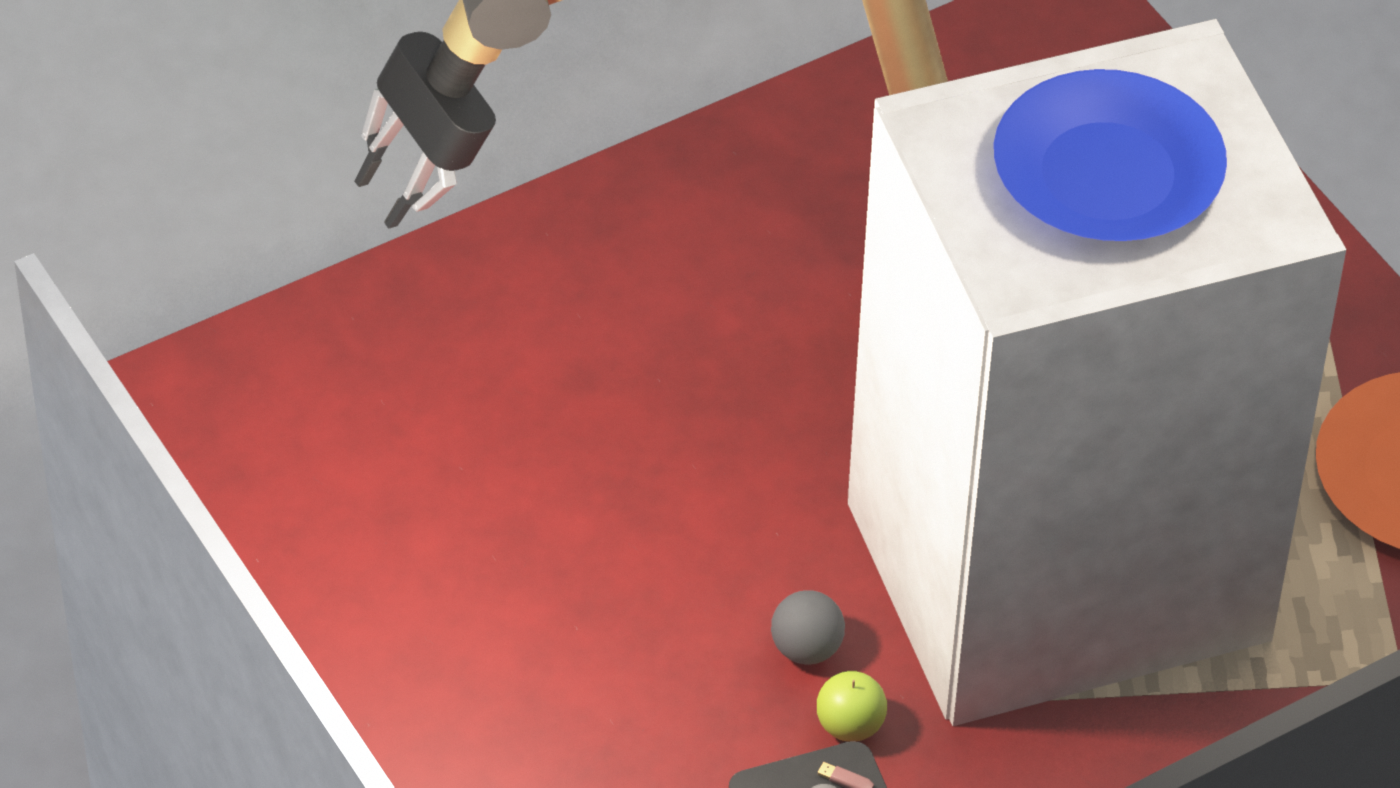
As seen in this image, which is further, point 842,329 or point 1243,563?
point 842,329

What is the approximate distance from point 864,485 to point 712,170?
47.8 cm

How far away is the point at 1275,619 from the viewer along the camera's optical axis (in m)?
4.187

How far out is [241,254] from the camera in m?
5.651

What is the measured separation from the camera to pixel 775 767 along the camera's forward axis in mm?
4009

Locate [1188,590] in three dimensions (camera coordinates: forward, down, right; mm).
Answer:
(4105, 174, 433)

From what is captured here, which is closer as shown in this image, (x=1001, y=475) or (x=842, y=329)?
(x=1001, y=475)

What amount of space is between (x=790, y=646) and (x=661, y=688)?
12.4 centimetres

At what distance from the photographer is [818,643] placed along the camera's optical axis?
4.143 m

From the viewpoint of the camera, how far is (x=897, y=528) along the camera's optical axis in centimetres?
415.3

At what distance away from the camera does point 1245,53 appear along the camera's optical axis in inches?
232.25

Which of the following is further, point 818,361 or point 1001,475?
point 818,361

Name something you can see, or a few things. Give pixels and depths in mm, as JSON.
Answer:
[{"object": "plate", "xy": [1110, 155], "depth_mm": 3857}]

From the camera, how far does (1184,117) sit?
3.868 metres

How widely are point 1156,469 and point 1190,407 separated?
0.256ft

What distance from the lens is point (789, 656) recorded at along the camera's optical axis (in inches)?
163.77

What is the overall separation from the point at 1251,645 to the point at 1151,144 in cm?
56.8

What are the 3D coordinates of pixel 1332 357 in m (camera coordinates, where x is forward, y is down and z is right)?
(4.430, -0.035, 0.605)
